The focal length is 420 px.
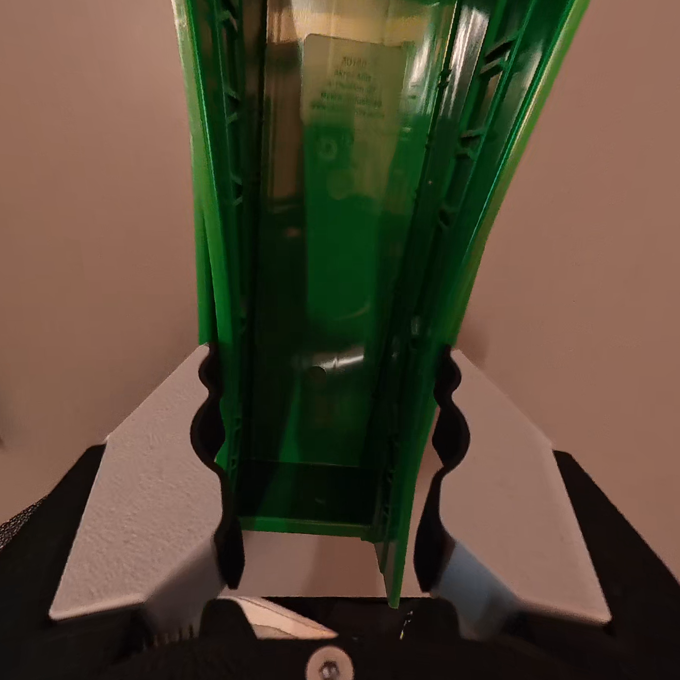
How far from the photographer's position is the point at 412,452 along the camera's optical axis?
15.5 cm

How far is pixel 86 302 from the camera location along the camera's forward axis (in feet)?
0.857

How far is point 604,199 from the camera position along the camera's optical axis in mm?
247

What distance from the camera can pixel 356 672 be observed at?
46mm

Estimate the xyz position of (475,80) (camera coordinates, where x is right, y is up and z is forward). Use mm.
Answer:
(44, 83, 147)

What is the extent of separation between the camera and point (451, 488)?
77 mm

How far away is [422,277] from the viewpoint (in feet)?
0.545

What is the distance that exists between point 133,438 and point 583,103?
0.259 m

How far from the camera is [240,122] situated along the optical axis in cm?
15.1

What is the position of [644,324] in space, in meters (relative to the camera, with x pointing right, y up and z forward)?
(0.198, 0.008, 0.279)

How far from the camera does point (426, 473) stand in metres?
0.327

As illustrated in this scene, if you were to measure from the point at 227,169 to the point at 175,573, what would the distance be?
0.119 meters

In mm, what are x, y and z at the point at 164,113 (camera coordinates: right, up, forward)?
(-89, 113, 223)

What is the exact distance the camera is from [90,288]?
258 mm

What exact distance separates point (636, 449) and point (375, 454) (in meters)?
0.239
